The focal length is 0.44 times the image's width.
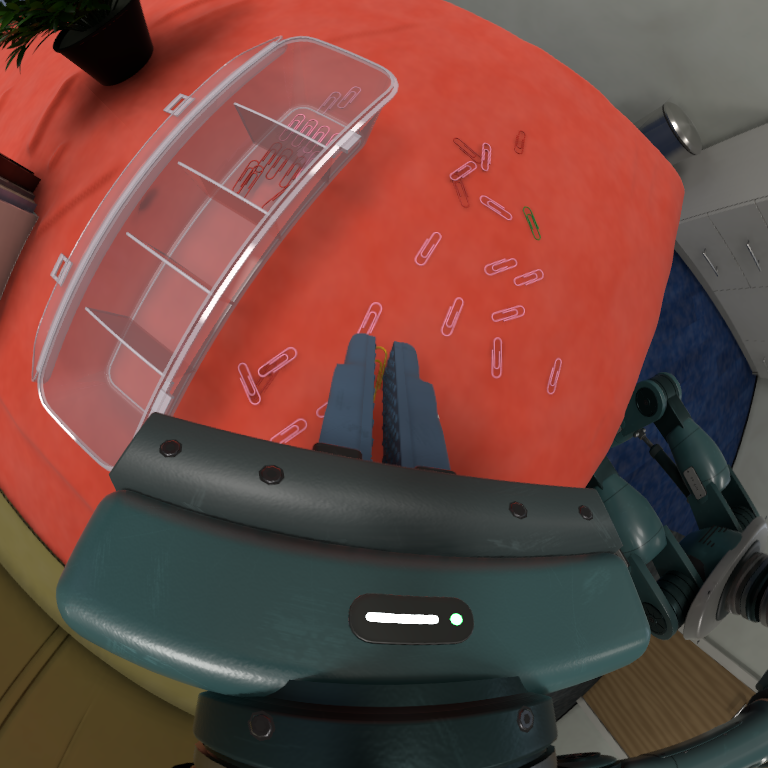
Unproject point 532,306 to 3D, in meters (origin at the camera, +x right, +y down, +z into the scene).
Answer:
(0.107, -0.056, 0.223)

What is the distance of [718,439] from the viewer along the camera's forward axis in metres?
1.292

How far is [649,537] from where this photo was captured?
431mm

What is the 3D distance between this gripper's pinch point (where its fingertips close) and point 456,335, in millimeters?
84

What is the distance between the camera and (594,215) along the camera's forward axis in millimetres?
225

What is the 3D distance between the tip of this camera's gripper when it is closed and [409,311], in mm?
70

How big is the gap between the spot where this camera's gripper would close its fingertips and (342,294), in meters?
0.072

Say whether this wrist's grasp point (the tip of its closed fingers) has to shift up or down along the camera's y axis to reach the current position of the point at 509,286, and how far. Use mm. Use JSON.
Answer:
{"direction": "up", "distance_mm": 56}

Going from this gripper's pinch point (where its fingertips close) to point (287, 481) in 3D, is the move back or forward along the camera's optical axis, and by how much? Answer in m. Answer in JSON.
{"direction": "back", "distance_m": 0.095}

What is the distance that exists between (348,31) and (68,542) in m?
0.512

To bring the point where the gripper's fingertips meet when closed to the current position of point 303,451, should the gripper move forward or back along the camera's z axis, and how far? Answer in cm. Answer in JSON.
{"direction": "back", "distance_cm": 8.8}

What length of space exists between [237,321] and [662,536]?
0.720 meters

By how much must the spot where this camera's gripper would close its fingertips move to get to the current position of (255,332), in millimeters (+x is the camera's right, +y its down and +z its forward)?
(-78, -20, 46)

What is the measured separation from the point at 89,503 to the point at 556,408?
367 millimetres

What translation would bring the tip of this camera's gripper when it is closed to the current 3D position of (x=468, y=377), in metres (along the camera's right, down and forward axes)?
(0.058, 0.008, 0.069)

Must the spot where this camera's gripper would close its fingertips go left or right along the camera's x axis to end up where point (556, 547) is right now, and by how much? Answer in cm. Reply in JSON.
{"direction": "right", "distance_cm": 3.7}

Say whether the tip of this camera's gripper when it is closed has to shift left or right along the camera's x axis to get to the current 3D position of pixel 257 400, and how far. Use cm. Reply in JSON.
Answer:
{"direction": "left", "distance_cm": 7.8}

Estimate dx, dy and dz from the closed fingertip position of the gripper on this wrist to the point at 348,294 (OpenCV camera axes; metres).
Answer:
(-0.020, -0.043, 0.052)

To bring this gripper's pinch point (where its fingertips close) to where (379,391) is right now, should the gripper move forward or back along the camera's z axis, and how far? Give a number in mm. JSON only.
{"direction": "forward", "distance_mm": 61}

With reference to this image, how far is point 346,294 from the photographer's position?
0.204 m
